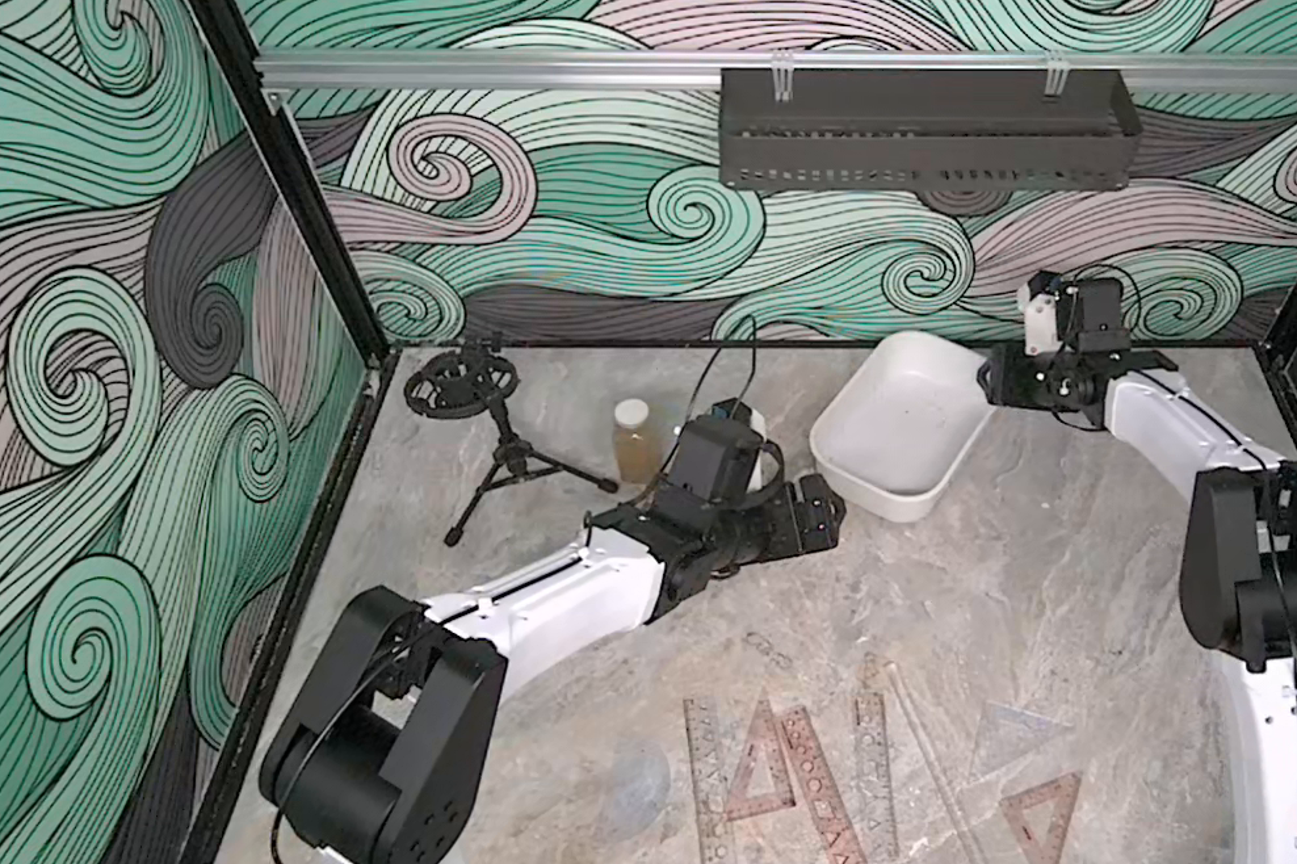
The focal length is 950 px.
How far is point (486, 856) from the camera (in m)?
0.83
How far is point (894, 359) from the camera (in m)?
1.17
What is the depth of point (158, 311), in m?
0.86
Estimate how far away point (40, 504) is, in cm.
71.8
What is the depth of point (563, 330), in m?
1.26
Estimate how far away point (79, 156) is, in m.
0.76
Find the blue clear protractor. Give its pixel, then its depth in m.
(639, 777), 0.883 m
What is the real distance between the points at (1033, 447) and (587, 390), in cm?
55.1
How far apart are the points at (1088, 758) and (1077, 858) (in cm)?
9.1
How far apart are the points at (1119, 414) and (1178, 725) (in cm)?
32.9
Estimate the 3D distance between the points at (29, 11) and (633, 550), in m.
0.61
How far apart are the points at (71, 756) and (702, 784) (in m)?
0.51
